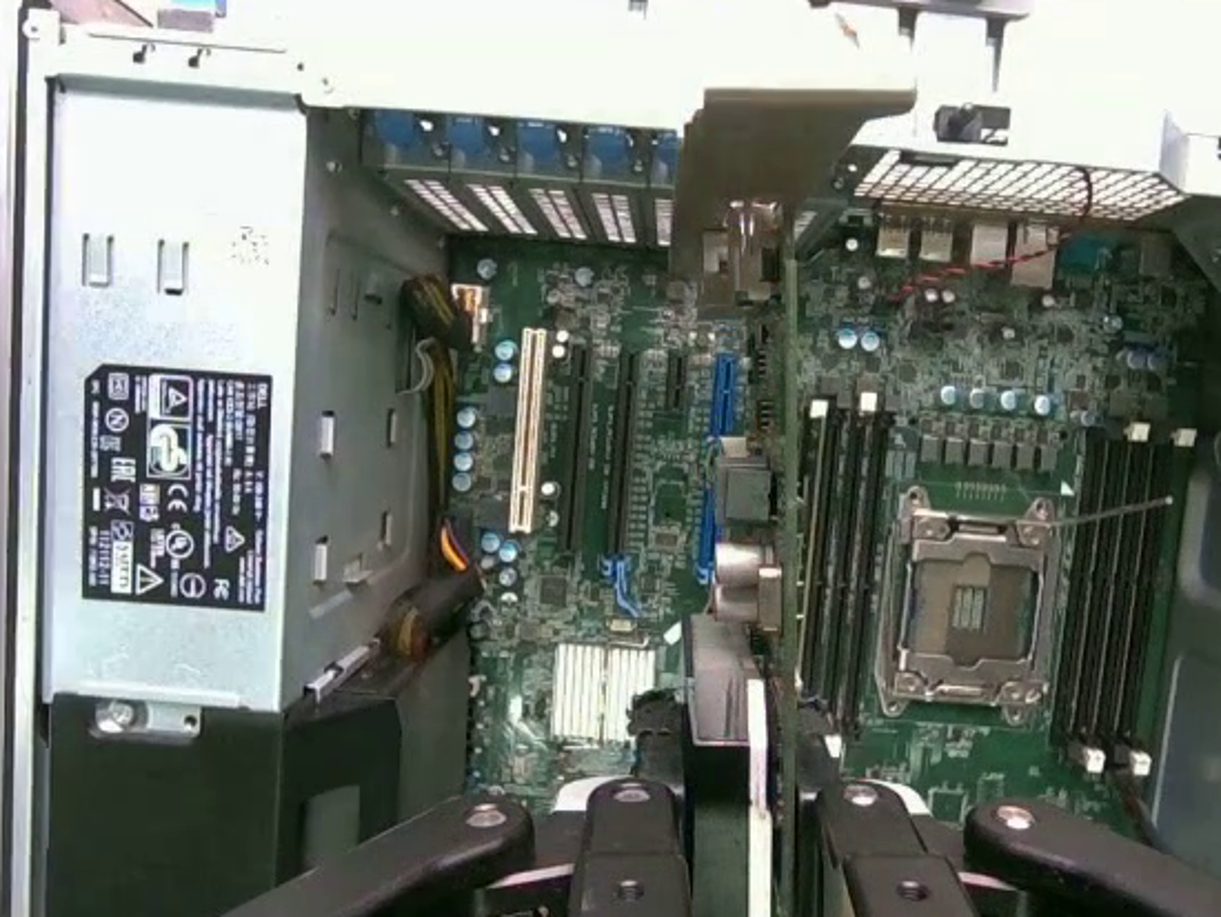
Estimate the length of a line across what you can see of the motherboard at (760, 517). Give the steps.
Actual size: about 31.7 cm
Opposite edges: (450, 509), (1173, 528)
Size in the image = sqrt((1173 - 450)^2 + (528 - 509)^2) = 723 px
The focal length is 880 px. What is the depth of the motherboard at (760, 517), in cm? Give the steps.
Depth = focal length * actual size / size in the image = 880 * 31.7 / 723 = 38.6 cm
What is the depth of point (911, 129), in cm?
22.5
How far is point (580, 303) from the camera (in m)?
0.375
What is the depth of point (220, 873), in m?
0.241
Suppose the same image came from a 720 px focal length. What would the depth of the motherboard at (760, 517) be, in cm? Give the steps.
Depth = focal length * actual size / size in the image = 720 * 31.7 / 723 = 31.6 cm
